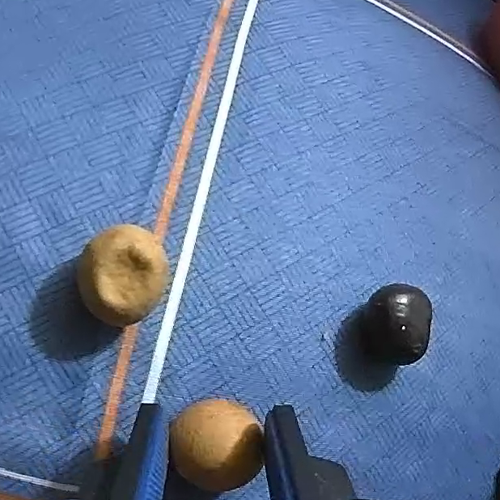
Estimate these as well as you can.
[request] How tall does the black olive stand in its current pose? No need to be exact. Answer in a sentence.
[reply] I'd say 19 millimeters.
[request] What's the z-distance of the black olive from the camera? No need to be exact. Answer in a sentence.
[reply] Its depth is about 149 millimeters.
